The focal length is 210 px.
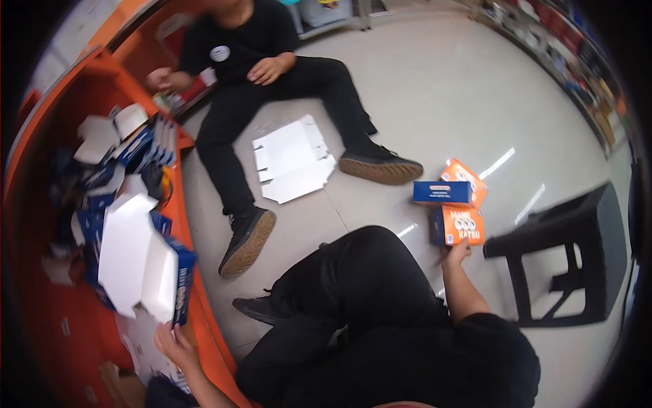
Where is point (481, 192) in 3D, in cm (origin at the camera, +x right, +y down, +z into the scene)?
(52.5, -6.4, 56.7)

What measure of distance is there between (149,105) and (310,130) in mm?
780

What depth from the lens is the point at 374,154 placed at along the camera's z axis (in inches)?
26.31

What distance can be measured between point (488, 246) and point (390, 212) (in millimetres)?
381

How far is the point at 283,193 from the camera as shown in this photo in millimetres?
739

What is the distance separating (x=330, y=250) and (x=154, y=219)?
600 mm

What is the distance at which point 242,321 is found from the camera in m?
0.643

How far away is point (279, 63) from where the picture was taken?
60.5 cm

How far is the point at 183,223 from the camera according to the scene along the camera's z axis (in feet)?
1.960

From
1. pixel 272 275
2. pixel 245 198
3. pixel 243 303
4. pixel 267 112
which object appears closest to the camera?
pixel 243 303

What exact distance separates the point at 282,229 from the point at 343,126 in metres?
0.443

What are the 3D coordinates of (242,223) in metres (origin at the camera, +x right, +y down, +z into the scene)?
(-0.271, 0.038, 0.645)

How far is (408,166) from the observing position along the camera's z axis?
0.609m

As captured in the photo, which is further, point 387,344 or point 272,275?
point 272,275

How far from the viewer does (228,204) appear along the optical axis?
0.721 metres

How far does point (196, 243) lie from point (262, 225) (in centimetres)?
37.9

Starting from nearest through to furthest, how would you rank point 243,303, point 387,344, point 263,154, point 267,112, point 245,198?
point 387,344, point 243,303, point 245,198, point 263,154, point 267,112

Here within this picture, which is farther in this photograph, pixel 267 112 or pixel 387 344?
pixel 267 112

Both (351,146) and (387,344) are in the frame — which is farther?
(351,146)

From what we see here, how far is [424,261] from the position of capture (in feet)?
1.946

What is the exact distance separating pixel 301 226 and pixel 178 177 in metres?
0.540

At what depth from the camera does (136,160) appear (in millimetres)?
558

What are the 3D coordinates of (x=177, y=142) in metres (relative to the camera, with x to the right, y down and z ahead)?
(-0.689, -0.319, 0.760)
